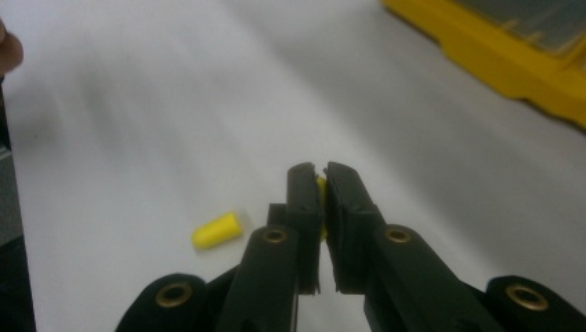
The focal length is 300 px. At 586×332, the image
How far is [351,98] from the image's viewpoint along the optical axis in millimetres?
190

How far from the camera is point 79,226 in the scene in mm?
164

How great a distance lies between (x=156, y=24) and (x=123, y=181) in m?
0.15

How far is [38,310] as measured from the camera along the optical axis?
14.4 centimetres

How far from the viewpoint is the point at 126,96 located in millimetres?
210

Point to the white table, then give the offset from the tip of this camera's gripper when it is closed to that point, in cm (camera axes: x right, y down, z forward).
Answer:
(138,104), offset (-11.4, -4.8, 9.2)

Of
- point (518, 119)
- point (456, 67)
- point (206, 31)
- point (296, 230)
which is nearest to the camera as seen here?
point (296, 230)

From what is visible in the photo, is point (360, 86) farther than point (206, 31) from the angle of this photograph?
No

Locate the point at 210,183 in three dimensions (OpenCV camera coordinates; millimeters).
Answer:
(-46, 10, 169)

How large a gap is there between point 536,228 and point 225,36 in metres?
0.23

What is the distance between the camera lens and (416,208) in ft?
0.50

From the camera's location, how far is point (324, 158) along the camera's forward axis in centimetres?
17.0

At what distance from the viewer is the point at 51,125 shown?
7.97 inches

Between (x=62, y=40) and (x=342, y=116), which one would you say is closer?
(x=342, y=116)

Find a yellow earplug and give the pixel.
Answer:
(321, 201)

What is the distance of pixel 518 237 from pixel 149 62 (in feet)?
0.84

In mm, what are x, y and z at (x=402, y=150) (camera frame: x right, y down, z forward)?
(62, -9, 168)

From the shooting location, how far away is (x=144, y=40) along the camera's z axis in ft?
0.78

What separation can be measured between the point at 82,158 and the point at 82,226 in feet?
0.15
